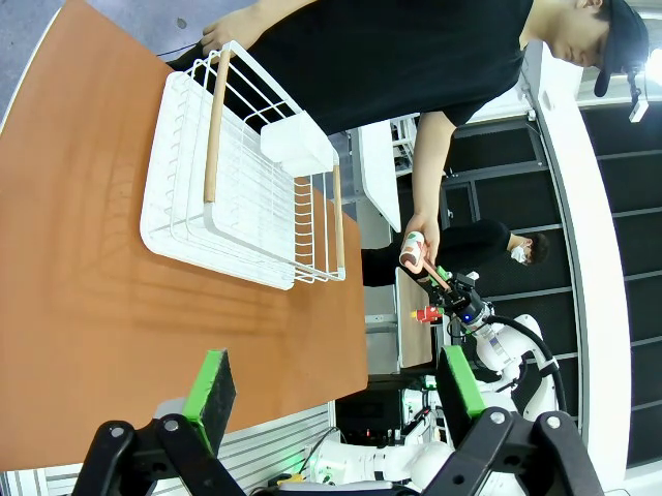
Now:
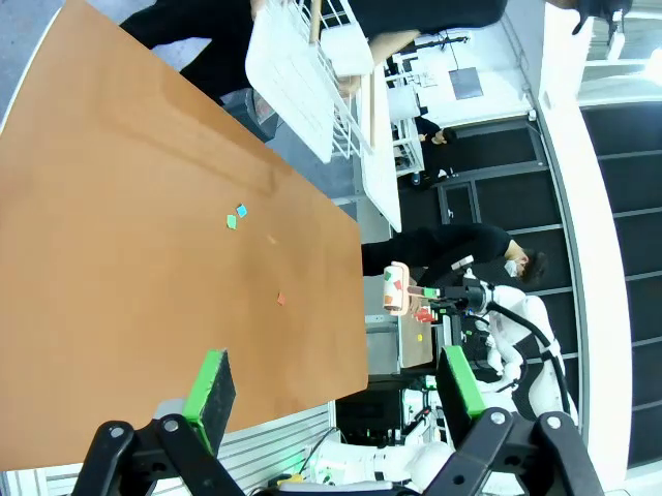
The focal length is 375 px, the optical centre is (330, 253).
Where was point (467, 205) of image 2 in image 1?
[466, 205]
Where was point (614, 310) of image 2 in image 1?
[614, 310]
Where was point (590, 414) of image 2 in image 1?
[589, 414]
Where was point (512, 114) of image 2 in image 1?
[511, 114]
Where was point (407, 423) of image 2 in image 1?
[406, 422]
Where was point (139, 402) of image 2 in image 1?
[138, 405]
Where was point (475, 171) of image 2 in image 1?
[474, 171]
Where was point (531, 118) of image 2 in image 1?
[530, 118]
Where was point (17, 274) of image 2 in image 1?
[17, 274]
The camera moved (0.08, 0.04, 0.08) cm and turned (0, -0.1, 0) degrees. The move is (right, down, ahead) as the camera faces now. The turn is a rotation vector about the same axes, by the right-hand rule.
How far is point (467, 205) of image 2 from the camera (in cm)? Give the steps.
Same point in image 1: (466, 205)
Lens distortion: small
Without the rotation = (466, 205) rotated by (0, 0.1, 0) degrees = (467, 205)
Parallax in x = 467 - 467 = 0 px, too small to triangulate
Depth ≈ 326.5 cm
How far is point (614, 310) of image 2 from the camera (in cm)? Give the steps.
Same point in image 1: (614, 310)
Lens distortion: too large to triangulate
Depth ≈ 246.4 cm
